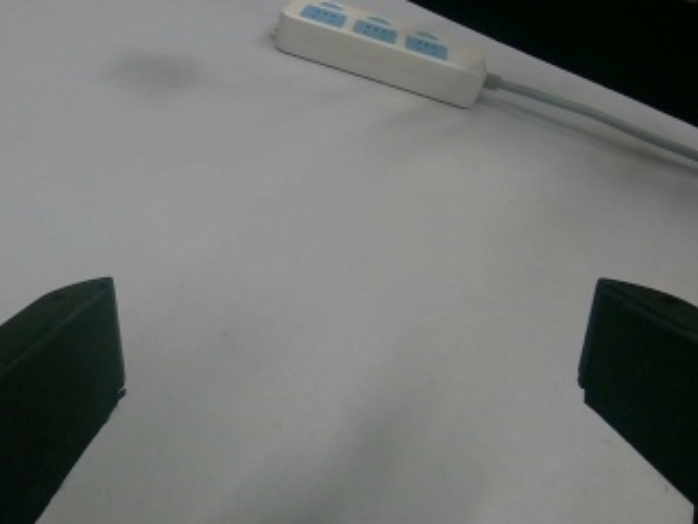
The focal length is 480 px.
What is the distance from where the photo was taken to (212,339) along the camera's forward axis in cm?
17.0

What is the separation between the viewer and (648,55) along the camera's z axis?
22.60 inches

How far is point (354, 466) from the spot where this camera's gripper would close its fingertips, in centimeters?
7.0

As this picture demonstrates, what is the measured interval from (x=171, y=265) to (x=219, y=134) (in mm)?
107

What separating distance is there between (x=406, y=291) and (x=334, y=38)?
0.762ft

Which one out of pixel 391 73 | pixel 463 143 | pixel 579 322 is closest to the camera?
pixel 579 322

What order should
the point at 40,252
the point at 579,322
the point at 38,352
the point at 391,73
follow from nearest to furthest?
the point at 38,352, the point at 40,252, the point at 579,322, the point at 391,73

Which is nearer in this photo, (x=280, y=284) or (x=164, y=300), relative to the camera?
(x=164, y=300)

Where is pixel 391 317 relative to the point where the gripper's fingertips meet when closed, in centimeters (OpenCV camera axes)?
(1.8, 1.6, 8.9)

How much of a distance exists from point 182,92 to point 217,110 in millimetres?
27

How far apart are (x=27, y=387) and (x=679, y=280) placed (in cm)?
32.4

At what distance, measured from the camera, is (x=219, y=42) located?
35.2 cm

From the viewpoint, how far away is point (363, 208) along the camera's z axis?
252 mm

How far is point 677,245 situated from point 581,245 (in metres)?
0.08

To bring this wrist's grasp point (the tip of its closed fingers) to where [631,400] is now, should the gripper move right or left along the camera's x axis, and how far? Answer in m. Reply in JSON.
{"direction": "right", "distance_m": 0.045}

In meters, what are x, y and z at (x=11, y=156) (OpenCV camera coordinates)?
(-0.158, -0.050, 0.208)

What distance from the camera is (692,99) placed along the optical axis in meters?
0.58

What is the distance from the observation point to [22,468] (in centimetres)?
6.0

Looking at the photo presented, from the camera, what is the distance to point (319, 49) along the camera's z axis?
1.190ft

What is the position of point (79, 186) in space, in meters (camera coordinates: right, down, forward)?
(-0.123, -0.034, 0.205)

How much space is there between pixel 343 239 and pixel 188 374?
0.10m

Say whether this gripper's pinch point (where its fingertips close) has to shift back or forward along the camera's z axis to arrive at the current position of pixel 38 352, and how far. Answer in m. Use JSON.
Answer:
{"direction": "back", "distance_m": 0.053}

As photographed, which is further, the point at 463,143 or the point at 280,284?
the point at 463,143

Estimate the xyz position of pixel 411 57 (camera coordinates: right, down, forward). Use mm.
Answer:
(46, -153, 359)

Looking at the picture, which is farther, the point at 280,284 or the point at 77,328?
the point at 280,284

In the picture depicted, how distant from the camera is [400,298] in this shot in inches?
8.38

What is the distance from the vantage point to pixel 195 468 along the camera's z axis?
138 millimetres
